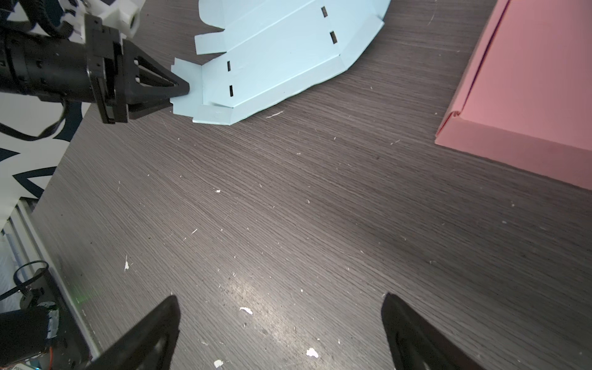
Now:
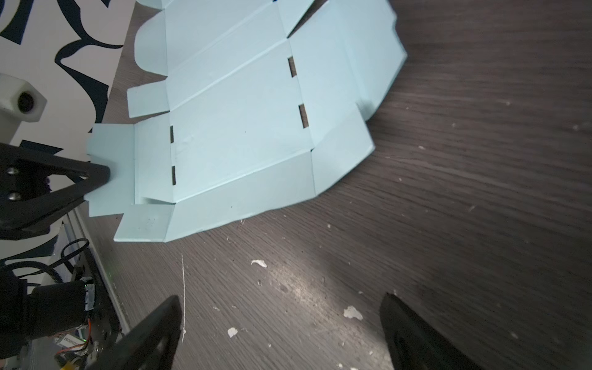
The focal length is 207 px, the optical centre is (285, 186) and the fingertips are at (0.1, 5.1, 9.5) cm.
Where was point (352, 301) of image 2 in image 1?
[313, 344]
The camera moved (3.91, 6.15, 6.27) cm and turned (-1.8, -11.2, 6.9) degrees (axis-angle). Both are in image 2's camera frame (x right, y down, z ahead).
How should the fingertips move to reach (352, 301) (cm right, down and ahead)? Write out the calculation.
In image 1: (313, 344)
Lens distortion: small, but non-square pixels can throw off triangulation
Depth ≈ 12.6 cm
Right of the camera ≈ 4.1 cm
Down from the camera ≈ 6.5 cm
Offset = (right, down, depth) - fingertips = (4.1, 6.5, 12.6) - (0.1, 5.1, 9.5) = (4.0, 1.4, 3.1) cm
Would closing now pinch that exact spot? no
